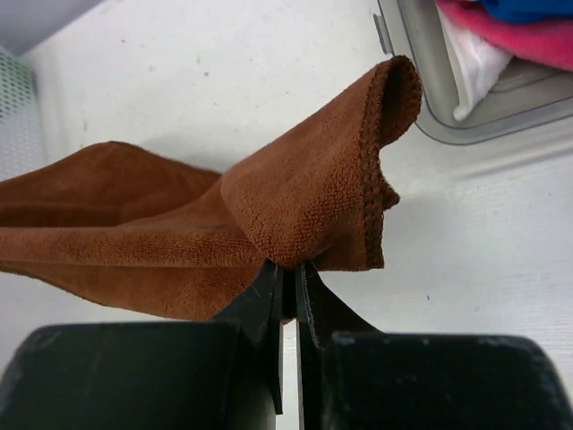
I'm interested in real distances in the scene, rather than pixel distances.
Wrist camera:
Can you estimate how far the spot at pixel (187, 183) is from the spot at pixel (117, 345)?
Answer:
403 millimetres
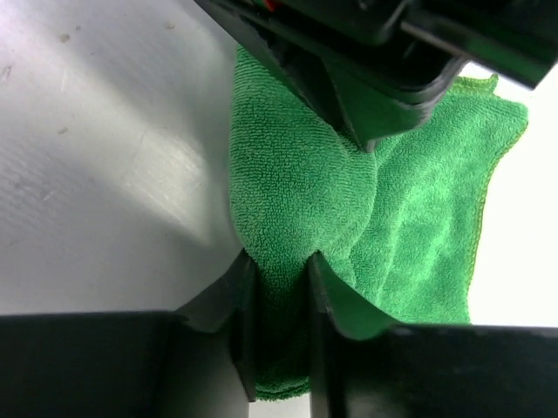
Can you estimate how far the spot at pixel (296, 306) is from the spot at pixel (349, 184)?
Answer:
52 millimetres
